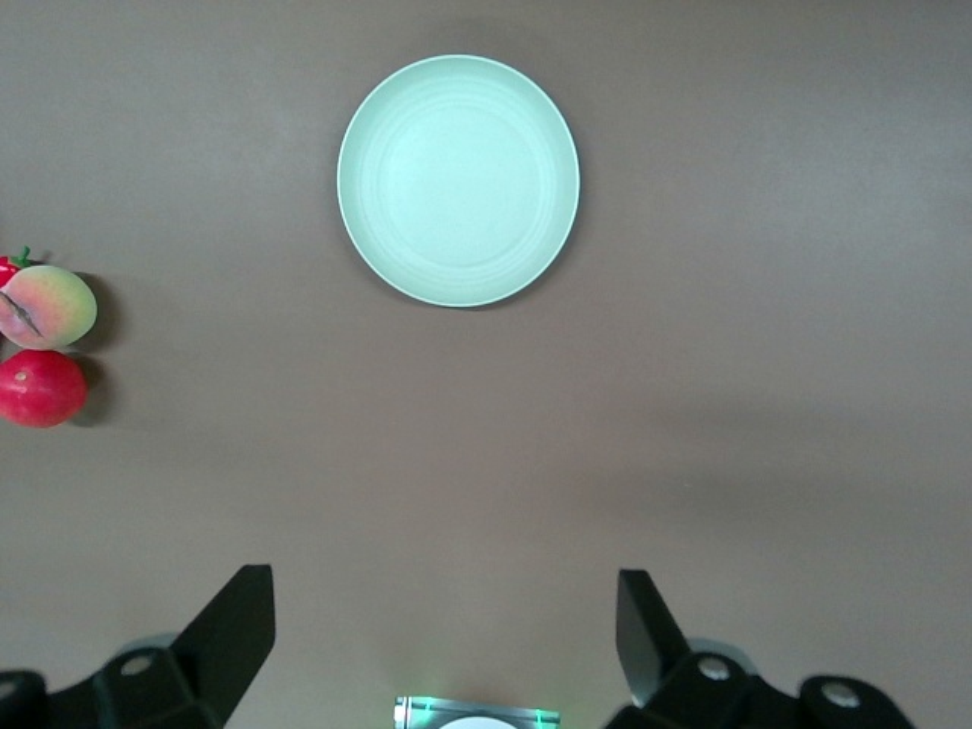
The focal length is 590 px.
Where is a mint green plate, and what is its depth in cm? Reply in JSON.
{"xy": [460, 173], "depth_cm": 56.1}
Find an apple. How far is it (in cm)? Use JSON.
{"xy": [49, 307], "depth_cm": 54.9}
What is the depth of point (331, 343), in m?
0.607
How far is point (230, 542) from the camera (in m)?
0.661
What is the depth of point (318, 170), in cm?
57.1
